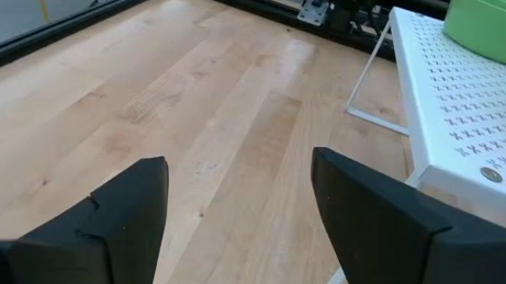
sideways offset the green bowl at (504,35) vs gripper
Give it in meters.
0.28 to the right
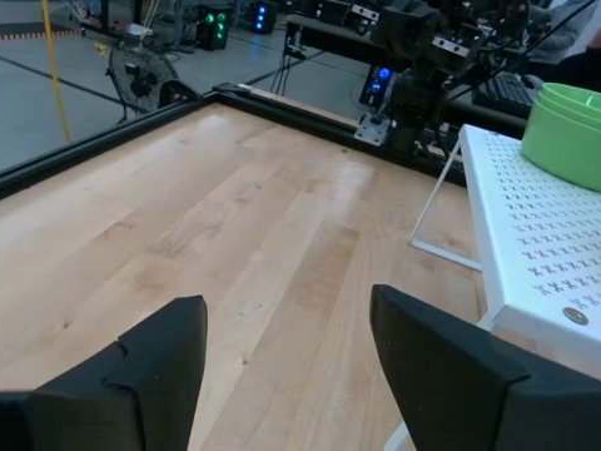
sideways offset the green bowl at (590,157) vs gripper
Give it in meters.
0.27 to the right
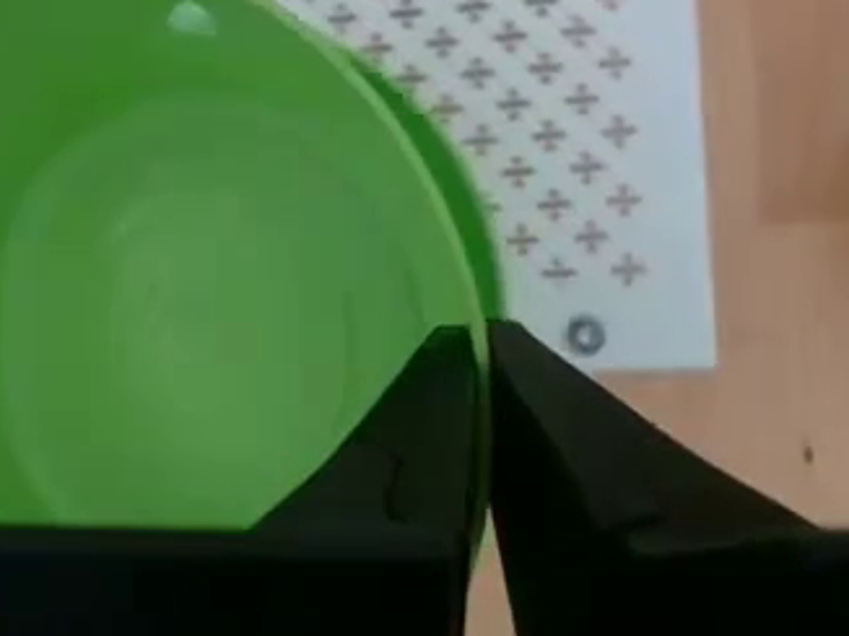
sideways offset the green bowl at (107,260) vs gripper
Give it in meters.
0.06 to the left
